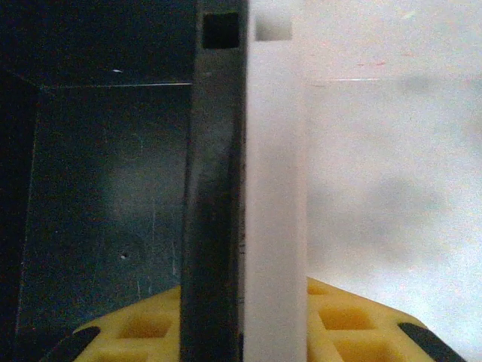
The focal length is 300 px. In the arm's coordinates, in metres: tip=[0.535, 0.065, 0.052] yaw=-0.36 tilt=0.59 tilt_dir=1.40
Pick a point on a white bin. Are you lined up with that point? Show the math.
White bin: at (275, 188)
Going straight down, the gripper lands at: (255, 276)
Gap right in the image ≈ 0.011 m
Gap up in the image ≈ 0.029 m
Image right, in the arm's axes = (cos(yaw), sin(yaw)) = (cos(-0.36), sin(-0.36)) = (0.936, -0.352)
Image up, in the arm's axes = (-sin(yaw), cos(yaw)) = (0.352, 0.936)
Move = gap right × image right + gap up × image up = 0.011 × (0.936, -0.352) + 0.029 × (0.352, 0.936) = (0.021, 0.023) m
Goal = tip + move = (0.535, 0.065) + (0.021, 0.023) = (0.556, 0.088) m
Length of the move = √(0.021² + 0.023²) = 0.031 m
Lined up (within 0.02 m)? 0.031 ≥ 0.02, so no
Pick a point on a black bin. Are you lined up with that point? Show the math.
Black bin: at (215, 188)
Going straight down, the gripper lands at: (255, 276)
Gap right in the image ≈ 0.000 m
Gap up in the image ≈ 0.029 m
Image right, in the arm's axes = (cos(yaw), sin(yaw)) = (cos(-0.36), sin(-0.36)) = (0.936, -0.352)
Image up, in the arm's axes = (-sin(yaw), cos(yaw)) = (0.352, 0.936)
Move = gap right × image right + gap up × image up = 0.000 × (0.936, -0.352) + 0.029 × (0.352, 0.936) = (0.010, 0.027) m
Goal = tip + move = (0.535, 0.065) + (0.010, 0.027) = (0.545, 0.092) m
Length of the move = √(0.010² + 0.027²) = 0.029 m
Lined up (within 0.02 m)? 0.029 ≥ 0.02, so no
